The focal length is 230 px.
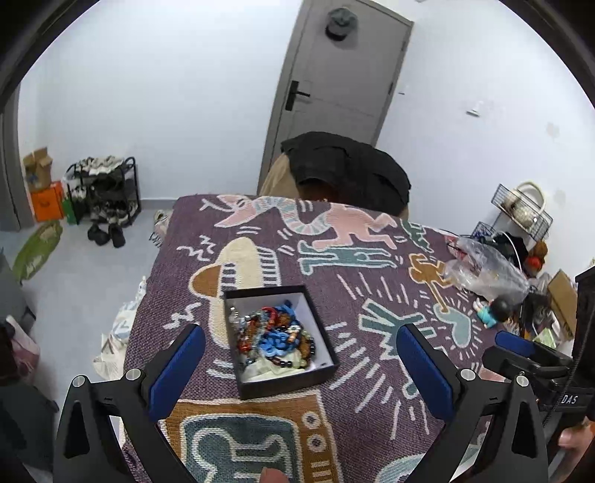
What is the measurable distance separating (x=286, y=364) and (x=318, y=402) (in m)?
0.063

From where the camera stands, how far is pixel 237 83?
46.17 inches

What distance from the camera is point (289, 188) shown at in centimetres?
68.6

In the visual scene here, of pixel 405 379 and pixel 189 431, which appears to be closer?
pixel 189 431

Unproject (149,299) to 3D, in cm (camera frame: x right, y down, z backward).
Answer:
(-20.0, 5.4, -25.5)

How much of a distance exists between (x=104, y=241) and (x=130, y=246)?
23.6 centimetres

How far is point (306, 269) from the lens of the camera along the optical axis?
0.402 metres

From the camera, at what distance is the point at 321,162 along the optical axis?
674 millimetres

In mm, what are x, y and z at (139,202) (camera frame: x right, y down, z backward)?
(-1325, -466, -1521)

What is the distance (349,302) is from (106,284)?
4.584 ft

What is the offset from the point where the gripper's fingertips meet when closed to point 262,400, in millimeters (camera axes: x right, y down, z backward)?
(-41, 123, -87)

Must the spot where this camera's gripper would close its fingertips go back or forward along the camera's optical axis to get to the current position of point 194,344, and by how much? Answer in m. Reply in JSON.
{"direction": "back", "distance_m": 0.036}

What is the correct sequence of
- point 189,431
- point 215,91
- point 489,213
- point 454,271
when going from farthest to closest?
point 215,91, point 489,213, point 454,271, point 189,431

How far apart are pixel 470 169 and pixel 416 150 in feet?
1.538

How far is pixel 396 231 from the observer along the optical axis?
1.923ft

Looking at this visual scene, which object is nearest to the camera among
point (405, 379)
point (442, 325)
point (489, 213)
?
point (405, 379)

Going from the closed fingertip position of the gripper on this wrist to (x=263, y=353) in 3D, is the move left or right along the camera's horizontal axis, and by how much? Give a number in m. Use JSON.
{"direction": "left", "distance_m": 0.039}

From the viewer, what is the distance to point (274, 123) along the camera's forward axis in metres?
1.435

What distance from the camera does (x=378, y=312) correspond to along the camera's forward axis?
36.1cm

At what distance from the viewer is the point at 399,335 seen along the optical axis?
10.5 centimetres

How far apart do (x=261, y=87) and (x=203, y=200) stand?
4.246ft

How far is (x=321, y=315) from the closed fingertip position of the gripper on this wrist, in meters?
0.210

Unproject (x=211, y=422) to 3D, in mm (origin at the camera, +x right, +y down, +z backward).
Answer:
(-91, 169, -178)

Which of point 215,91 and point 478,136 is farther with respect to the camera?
point 215,91

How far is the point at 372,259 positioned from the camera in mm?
472

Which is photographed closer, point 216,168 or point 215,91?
point 215,91

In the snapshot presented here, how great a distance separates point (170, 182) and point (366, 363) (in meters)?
1.825
